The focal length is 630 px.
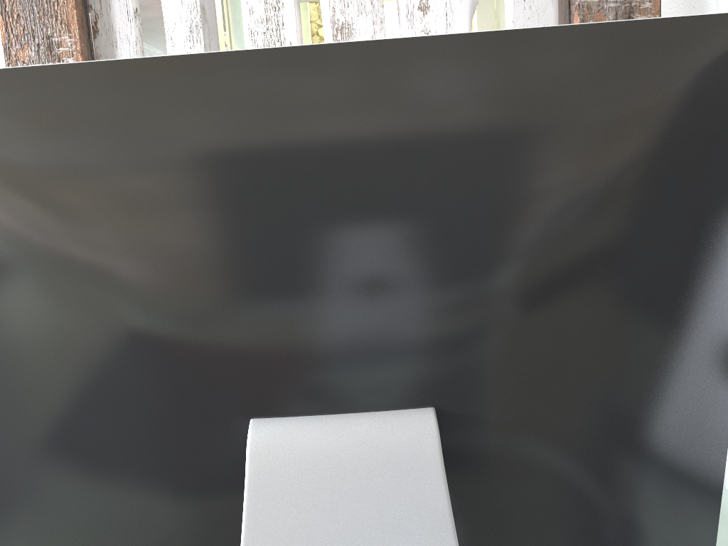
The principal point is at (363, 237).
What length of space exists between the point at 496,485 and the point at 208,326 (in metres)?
0.19

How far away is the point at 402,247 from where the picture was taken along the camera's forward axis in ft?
1.09

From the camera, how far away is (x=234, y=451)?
367mm

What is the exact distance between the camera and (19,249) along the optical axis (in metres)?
0.34

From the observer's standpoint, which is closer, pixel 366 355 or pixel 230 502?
pixel 366 355

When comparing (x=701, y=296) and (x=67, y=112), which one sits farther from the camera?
(x=701, y=296)

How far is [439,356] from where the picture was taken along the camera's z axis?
35 centimetres

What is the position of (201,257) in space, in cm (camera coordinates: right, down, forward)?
(-9, 1, 34)

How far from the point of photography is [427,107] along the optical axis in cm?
32

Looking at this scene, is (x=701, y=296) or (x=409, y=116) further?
(x=701, y=296)

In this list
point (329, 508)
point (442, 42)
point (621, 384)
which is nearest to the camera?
point (442, 42)

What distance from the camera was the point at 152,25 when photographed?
8205mm

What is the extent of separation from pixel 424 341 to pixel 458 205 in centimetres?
8

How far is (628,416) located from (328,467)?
7.1 inches

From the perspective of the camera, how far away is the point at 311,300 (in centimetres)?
34

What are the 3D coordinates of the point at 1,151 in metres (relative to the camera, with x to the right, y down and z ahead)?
(-0.19, -0.05, 0.33)

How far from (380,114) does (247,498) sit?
0.22 meters

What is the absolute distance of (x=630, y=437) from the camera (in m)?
0.38

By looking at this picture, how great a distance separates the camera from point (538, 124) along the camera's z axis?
1.06 feet

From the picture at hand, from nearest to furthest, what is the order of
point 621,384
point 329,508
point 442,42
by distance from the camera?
1. point 442,42
2. point 329,508
3. point 621,384

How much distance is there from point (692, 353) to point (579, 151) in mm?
145

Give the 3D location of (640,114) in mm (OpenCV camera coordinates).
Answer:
(141, -63, 322)

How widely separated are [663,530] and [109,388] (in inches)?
14.0
